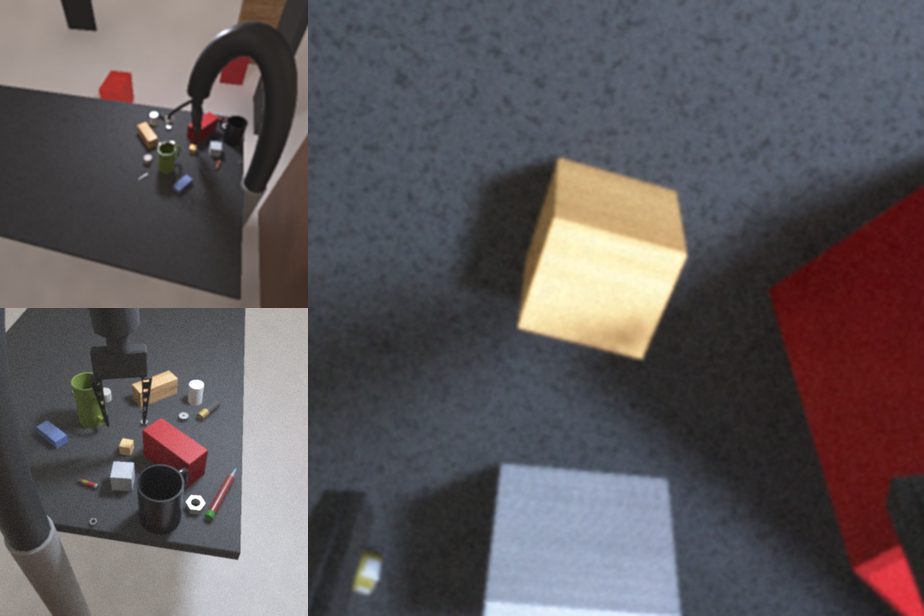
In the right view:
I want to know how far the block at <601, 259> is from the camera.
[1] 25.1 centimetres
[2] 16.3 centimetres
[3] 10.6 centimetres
[2] 16.3 centimetres
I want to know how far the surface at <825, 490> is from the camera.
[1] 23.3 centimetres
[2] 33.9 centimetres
[1] 23.3 centimetres
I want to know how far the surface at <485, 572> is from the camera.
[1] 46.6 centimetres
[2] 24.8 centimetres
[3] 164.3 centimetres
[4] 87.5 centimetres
[2] 24.8 centimetres
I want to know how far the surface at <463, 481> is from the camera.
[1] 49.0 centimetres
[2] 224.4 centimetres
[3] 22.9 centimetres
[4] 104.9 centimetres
[3] 22.9 centimetres
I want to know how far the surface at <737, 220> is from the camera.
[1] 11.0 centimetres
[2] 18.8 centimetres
[2] 18.8 centimetres
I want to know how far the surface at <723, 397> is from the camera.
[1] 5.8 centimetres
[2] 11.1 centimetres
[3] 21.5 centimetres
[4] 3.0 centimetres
[3] 21.5 centimetres
